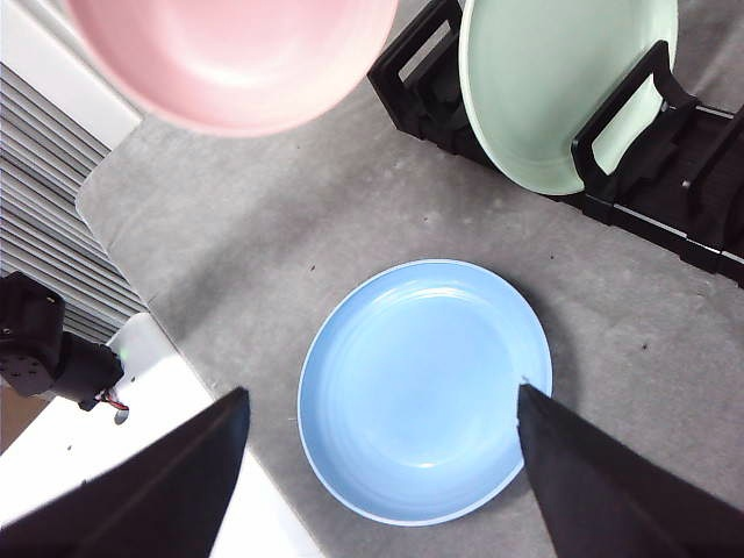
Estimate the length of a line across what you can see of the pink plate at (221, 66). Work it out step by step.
Actual size ≈ 13.9 cm
Edge pixels: (102, 68), (367, 68)
Apparent size = 367 - 102 = 265 px
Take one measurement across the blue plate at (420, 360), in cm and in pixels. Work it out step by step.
Actual size ≈ 19.4 cm
Edge pixels: (373, 519), (470, 264)
Apparent size = √((470 - 373)² + (519 - 264)²) = 273 px
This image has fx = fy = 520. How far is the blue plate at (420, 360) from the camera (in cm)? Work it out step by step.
Depth = focal length · actual size / apparent size = 520 · 19.4 / 273 = 37.0 cm
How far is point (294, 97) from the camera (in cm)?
30.7
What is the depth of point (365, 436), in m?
0.40
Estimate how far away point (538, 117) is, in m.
0.39
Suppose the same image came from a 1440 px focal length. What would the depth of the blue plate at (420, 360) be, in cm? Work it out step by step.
Depth = focal length · actual size / apparent size = 1440 · 19.4 / 273 = 102.3 cm
